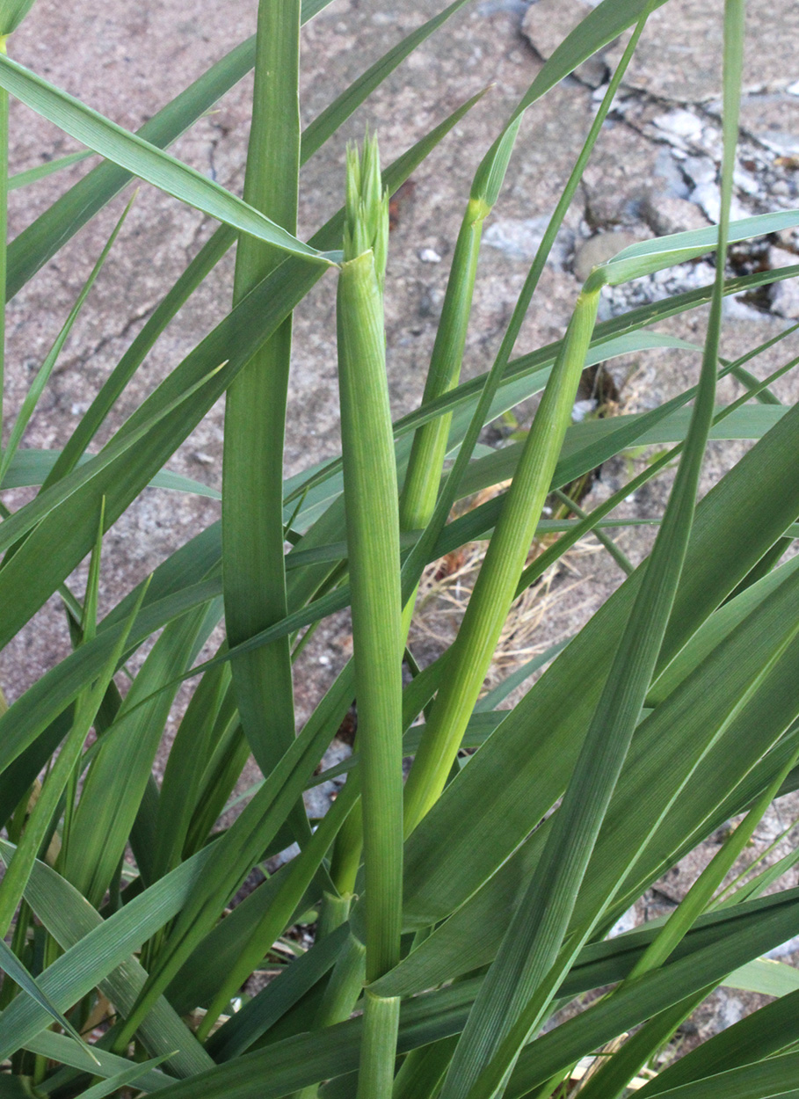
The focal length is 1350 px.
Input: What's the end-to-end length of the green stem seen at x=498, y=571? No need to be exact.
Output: 0.14 meters.
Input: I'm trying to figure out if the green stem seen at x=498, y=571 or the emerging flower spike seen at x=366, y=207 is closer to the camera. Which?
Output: The emerging flower spike.
